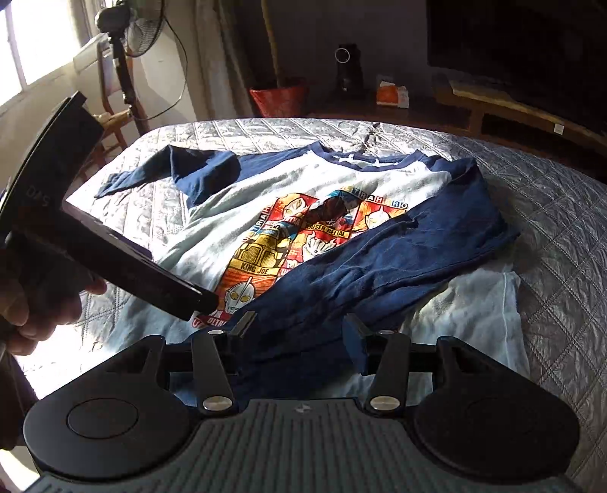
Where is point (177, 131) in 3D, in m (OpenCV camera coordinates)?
(-0.339, -0.336, 0.661)

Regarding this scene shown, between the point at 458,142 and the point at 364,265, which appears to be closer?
the point at 364,265

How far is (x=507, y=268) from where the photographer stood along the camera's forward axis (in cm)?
25.0

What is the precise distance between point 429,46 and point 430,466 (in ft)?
3.60

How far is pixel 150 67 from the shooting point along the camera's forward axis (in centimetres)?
98.0

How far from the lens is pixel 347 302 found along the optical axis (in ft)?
0.81

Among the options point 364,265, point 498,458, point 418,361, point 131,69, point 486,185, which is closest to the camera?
point 498,458

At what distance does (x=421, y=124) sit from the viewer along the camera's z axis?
2.706 ft

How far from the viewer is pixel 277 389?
201mm

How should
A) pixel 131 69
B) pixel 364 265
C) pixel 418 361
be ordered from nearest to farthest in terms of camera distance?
pixel 418 361 < pixel 364 265 < pixel 131 69

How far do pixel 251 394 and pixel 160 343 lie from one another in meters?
0.14

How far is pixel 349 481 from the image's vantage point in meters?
0.04

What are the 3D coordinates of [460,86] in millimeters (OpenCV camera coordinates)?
(539, -581, 738)

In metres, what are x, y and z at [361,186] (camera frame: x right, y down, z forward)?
(0.076, -0.092, 0.363)

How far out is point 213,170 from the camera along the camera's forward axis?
421 mm

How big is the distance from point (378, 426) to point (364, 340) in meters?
0.05

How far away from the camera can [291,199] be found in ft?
1.17

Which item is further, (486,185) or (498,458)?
(486,185)

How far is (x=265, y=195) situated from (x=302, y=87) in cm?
81.4

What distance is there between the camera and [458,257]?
0.26 m

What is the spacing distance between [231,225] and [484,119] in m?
0.90

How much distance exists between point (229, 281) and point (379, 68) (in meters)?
1.09

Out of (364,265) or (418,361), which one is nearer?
(418,361)
